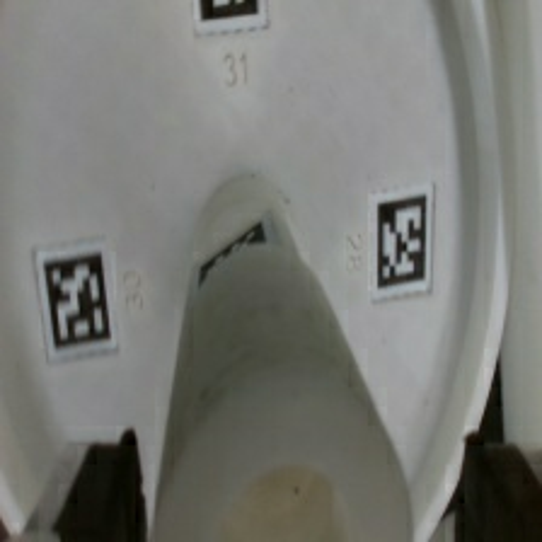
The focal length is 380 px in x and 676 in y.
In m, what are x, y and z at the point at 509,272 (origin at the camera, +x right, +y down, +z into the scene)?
(0.094, 0.001, 0.154)

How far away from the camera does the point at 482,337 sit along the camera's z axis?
159 millimetres

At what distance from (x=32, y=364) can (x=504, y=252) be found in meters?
0.185

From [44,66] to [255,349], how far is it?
10.9 centimetres

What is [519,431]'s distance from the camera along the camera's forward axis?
0.541ft

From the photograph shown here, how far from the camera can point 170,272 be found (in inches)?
5.73

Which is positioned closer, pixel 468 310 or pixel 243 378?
pixel 243 378

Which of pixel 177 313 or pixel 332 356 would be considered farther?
pixel 177 313

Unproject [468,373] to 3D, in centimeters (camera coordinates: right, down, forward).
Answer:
(8.2, 2.6, 16.2)

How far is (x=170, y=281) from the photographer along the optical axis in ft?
0.480

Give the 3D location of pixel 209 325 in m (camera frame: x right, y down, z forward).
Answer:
(-0.013, 0.007, 0.075)

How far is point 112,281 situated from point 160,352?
23 mm

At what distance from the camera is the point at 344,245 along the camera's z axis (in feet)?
0.501

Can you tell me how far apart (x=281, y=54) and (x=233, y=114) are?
0.021m

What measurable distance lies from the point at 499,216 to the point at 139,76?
0.139m

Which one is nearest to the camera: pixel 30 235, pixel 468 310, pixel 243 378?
pixel 243 378

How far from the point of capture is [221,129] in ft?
0.456

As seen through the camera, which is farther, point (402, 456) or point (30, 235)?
point (402, 456)

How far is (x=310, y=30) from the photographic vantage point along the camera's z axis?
0.450ft

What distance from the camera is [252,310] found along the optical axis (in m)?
0.071

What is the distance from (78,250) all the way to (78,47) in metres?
0.040

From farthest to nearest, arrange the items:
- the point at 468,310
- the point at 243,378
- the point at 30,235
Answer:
the point at 468,310, the point at 30,235, the point at 243,378

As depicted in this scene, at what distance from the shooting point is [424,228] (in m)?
0.155
